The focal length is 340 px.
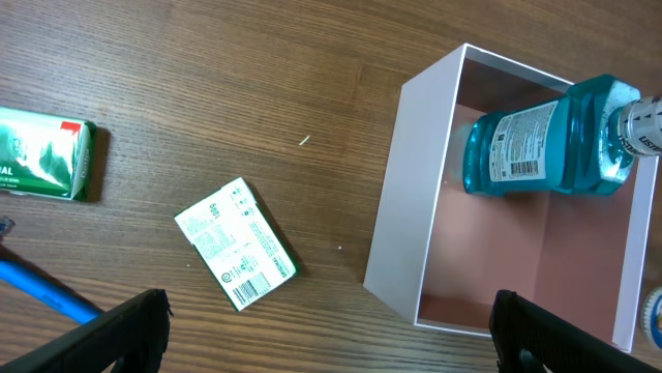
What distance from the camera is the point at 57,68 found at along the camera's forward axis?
0.246m

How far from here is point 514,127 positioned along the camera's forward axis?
0.268 meters

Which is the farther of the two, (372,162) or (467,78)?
(372,162)

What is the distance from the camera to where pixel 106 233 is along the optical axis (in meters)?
0.251

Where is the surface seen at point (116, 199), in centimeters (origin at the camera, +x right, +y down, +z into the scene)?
(-16.4, 0.9, 25.4)

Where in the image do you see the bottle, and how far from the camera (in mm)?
(543, 150), 235 mm

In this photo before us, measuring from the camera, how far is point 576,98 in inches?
8.74

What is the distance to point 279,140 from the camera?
0.936 ft

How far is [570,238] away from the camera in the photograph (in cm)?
32.0

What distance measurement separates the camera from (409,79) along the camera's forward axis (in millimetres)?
317

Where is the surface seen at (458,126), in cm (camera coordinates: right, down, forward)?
(12.4, -5.9, 32.7)

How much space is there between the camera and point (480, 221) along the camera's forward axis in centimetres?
33.1

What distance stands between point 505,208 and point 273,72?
0.261 meters

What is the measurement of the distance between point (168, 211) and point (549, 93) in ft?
1.044

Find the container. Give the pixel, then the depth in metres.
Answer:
[398,224], 0.259 metres

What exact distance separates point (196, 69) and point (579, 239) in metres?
0.372

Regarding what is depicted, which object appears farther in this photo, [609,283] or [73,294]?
[609,283]

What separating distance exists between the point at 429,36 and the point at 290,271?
0.835 feet

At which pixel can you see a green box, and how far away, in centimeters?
[43,159], 22.0 centimeters
